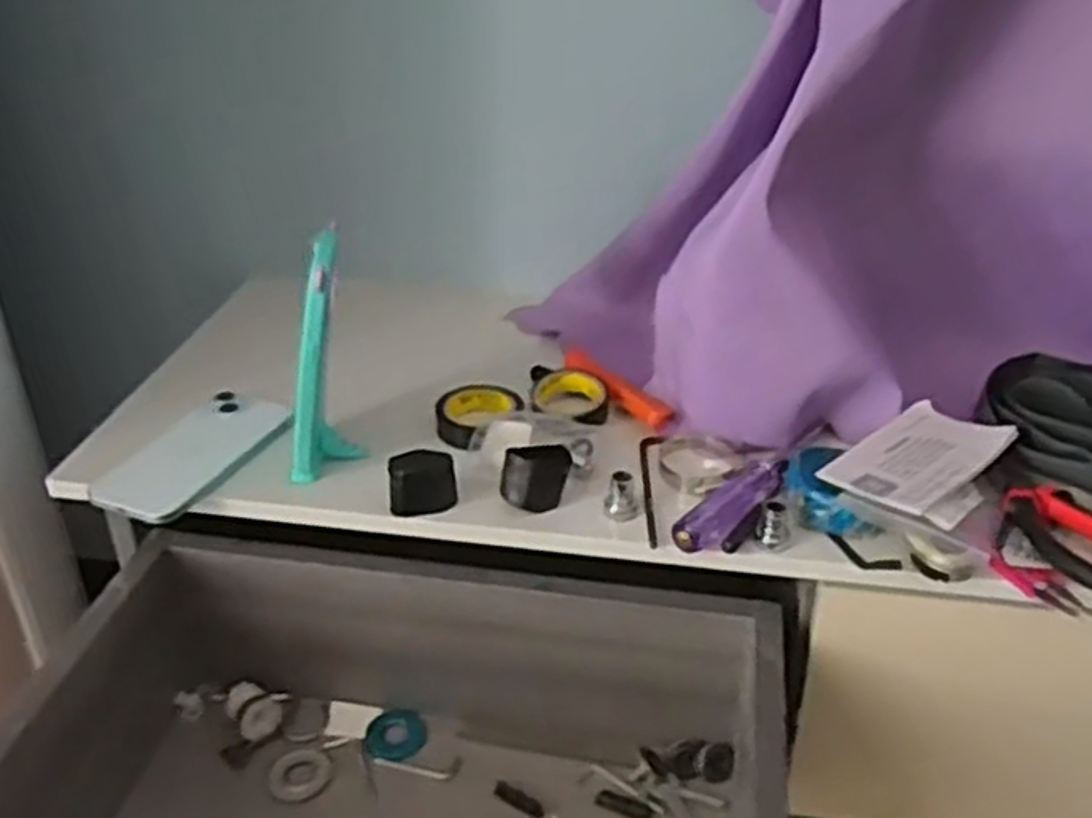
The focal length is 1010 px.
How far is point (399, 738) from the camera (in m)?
0.747
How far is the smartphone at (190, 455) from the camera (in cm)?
71.4
